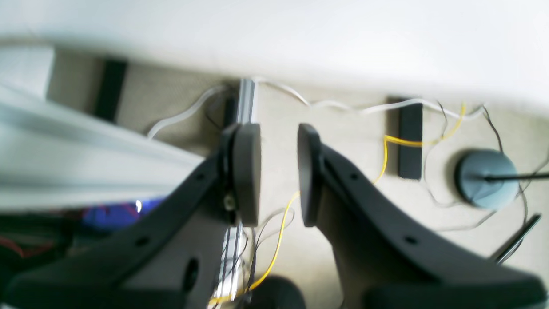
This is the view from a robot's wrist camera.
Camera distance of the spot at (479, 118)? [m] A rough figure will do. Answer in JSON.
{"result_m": 0.94}

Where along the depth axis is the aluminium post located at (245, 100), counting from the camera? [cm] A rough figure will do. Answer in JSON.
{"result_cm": 87}

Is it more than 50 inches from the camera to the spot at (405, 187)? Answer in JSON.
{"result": false}

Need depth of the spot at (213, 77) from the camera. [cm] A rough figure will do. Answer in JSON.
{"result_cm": 96}

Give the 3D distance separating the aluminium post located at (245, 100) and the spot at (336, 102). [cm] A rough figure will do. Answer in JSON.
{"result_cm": 35}

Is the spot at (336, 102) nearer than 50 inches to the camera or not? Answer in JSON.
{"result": true}

